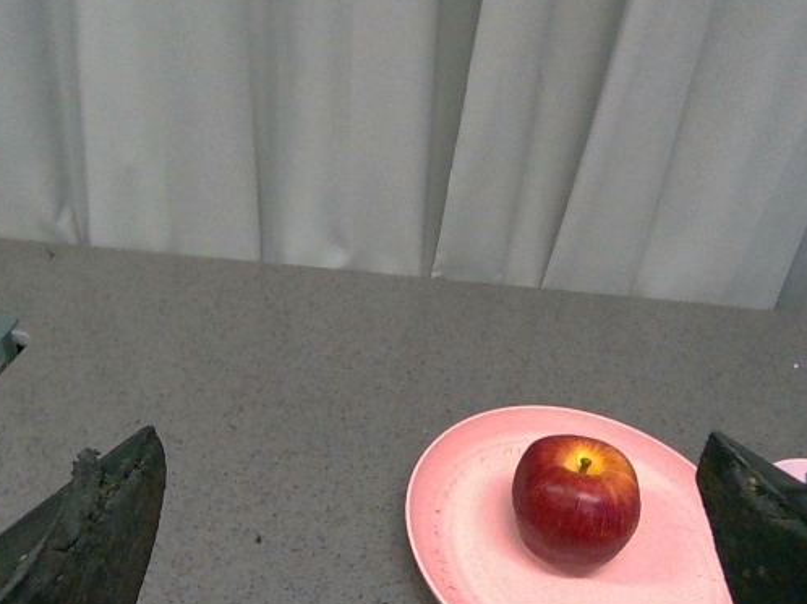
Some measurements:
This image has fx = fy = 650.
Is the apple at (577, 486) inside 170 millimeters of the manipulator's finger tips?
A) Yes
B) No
B
